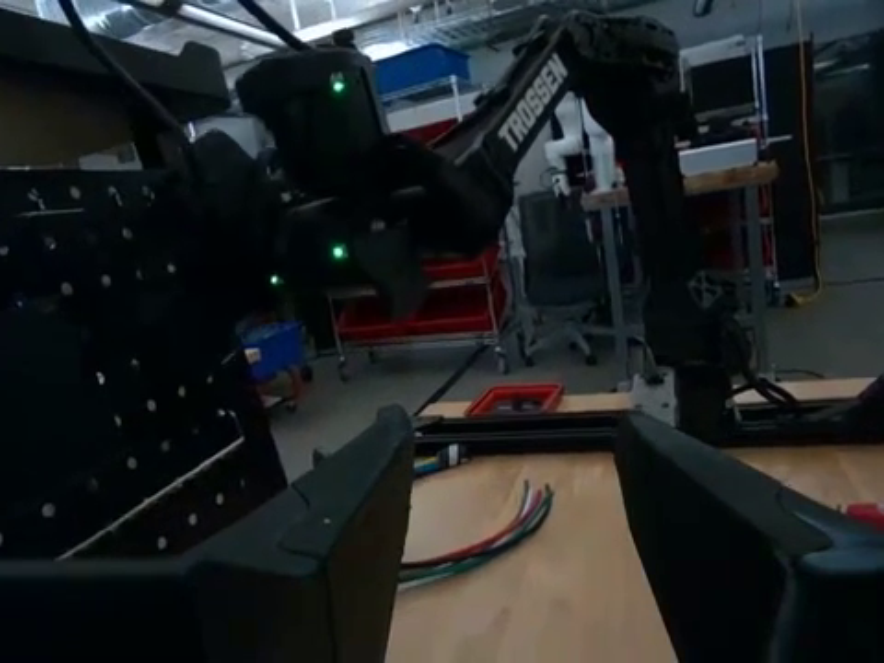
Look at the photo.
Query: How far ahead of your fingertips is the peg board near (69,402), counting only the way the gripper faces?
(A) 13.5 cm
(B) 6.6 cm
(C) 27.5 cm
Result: A
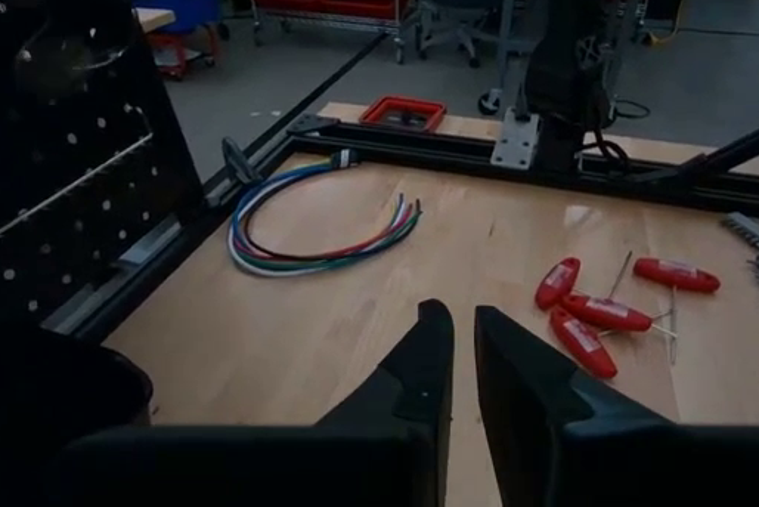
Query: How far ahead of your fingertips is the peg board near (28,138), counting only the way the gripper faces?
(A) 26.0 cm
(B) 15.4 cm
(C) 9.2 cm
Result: A
